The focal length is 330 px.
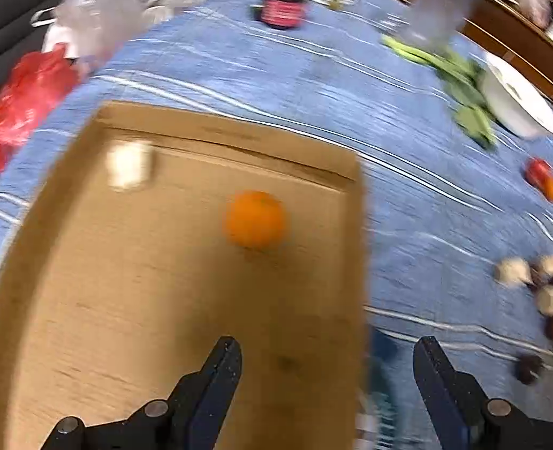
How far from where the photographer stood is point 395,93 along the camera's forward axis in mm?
336

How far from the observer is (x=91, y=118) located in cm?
20.5

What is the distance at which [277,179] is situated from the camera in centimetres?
24.6

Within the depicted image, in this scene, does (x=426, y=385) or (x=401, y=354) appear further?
(x=401, y=354)

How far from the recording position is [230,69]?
301mm

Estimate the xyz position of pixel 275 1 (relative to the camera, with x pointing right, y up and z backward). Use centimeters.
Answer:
(-1.2, 27.1, -33.4)

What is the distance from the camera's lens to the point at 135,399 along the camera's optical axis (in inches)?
5.97

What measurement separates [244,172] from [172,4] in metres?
0.809

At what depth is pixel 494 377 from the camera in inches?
7.66

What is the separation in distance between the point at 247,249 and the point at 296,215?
45 millimetres

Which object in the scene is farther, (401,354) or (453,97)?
(453,97)

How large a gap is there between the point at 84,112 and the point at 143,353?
0.211m

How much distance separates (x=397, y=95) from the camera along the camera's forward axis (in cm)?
33.5

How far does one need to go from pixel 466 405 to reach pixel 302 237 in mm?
168

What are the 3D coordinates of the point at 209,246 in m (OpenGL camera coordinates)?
(-0.043, -0.013, -0.208)

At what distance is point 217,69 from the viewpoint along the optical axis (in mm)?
297

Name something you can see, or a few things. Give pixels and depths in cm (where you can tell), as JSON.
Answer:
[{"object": "red bag", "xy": [24, 103]}, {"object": "open cardboard box", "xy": [60, 302], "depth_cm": 17.0}, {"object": "dark jar", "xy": [283, 4], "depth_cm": 33.5}]

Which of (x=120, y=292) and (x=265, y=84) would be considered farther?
(x=265, y=84)
